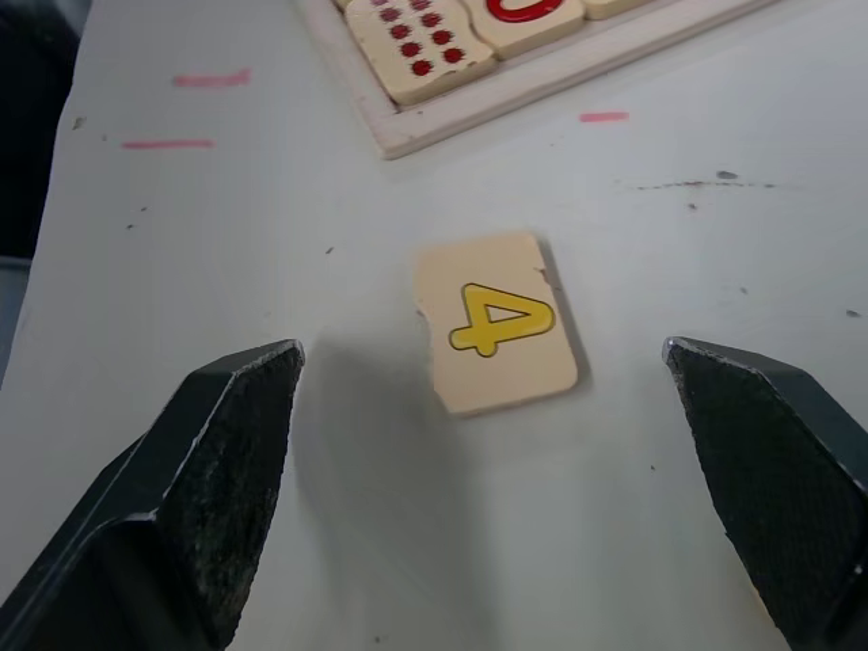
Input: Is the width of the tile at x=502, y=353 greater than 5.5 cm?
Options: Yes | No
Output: No
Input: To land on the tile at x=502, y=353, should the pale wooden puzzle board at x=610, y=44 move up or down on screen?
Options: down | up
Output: down
